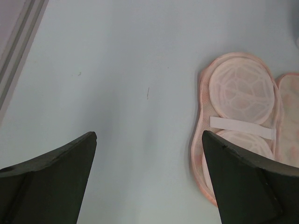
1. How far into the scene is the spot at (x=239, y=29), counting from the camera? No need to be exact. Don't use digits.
Forty-three centimetres
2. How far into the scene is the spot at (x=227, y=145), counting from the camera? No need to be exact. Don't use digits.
Eleven centimetres
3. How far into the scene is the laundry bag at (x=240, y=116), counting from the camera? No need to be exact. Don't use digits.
Thirty-seven centimetres
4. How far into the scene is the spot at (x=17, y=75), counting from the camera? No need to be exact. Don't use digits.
Thirty-three centimetres
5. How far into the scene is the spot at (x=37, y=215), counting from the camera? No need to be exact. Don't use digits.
Eight centimetres
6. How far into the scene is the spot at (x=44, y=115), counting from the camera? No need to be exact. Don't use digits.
Thirty-two centimetres
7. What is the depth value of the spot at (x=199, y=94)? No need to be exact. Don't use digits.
Thirty-seven centimetres
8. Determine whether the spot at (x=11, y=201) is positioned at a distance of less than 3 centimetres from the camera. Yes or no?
No
